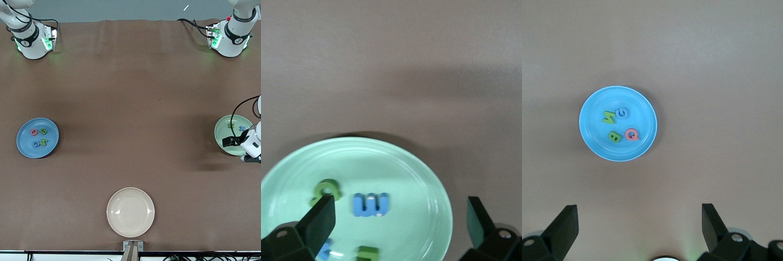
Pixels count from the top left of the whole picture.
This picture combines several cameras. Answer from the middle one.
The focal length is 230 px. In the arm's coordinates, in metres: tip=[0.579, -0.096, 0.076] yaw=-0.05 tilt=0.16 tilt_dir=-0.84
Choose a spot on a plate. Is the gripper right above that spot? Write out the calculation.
Plate: pixel (427, 181)
Going straight down, the gripper lands at: (397, 169)
Gap right in the picture ≈ 0.031 m
Gap up in the picture ≈ -0.012 m
Picture right, in the arm's axes = (cos(yaw), sin(yaw)) = (cos(-0.05), sin(-0.05)) = (0.999, -0.050)
Picture up, in the arm's axes = (-sin(yaw), cos(yaw)) = (0.050, 0.999)
Move = gap right · picture right + gap up · picture up = 0.031 · (0.999, -0.050) + (-0.012) · (0.050, 0.999) = (0.030, -0.014) m
Target = tip + move = (0.579, -0.096) + (0.030, -0.014) = (0.609, -0.110) m
Length of the move = √(0.030² + (-0.014)²) = 0.033 m
Lined up (within 0.02 m)? 0.033 ≥ 0.02, so no
